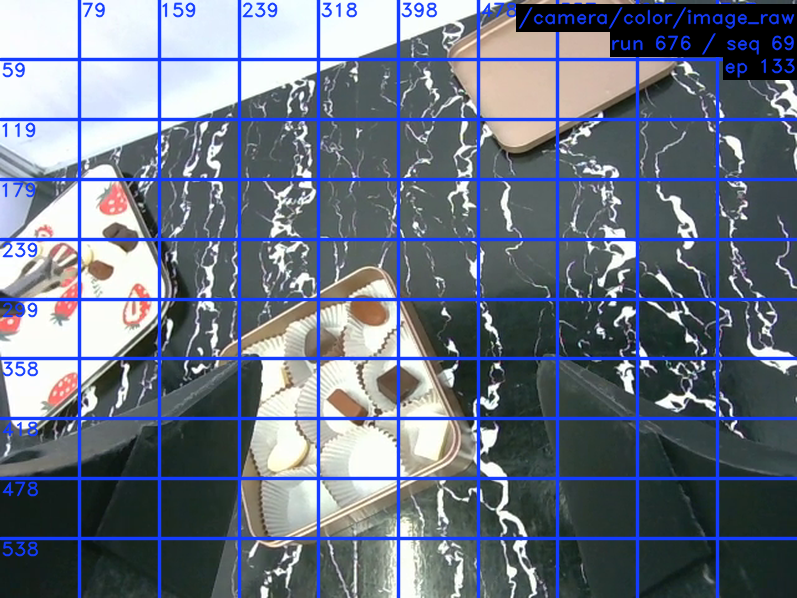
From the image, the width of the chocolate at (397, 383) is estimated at 2.9 cm.
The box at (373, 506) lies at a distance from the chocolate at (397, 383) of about 10.2 cm.
